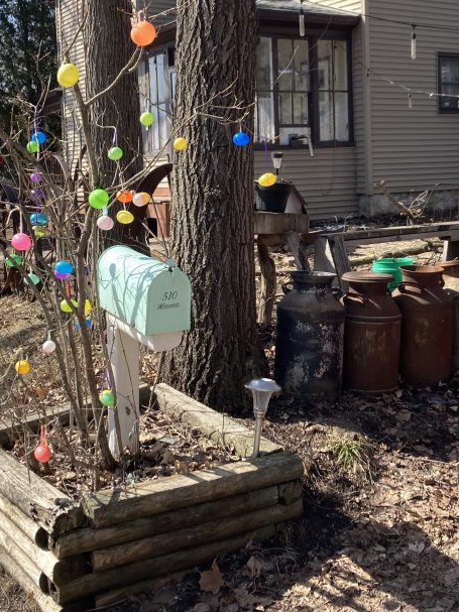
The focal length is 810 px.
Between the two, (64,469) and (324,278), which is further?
(324,278)

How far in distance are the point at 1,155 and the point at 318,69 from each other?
11.6m

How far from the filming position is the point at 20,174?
3568 millimetres

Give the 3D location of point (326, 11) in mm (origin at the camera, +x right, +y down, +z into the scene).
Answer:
(1723, -5246, 14021)

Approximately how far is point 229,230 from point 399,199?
10796 mm

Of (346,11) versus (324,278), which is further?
(346,11)

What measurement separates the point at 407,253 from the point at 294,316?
4999 millimetres

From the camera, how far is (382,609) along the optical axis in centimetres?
333

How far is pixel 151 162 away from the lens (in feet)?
11.6

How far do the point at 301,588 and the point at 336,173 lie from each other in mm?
11704

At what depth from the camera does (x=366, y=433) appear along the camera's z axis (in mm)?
4669

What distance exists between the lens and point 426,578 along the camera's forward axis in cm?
354

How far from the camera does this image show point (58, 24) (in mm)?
3902

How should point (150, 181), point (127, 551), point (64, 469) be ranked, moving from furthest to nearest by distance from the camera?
1. point (150, 181)
2. point (64, 469)
3. point (127, 551)

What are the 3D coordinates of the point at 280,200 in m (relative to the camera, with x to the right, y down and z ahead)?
(0.41, -0.84, 6.42)

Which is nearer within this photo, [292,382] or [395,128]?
[292,382]

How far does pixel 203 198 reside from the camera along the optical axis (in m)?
4.59

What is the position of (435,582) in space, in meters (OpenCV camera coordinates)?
(0.86, 1.15, 3.51)

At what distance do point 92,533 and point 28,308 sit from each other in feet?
16.6

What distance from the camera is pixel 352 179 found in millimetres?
14737

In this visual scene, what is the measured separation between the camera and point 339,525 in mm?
3896

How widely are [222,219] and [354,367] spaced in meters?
1.32

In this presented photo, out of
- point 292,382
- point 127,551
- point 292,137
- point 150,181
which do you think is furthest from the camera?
point 292,137
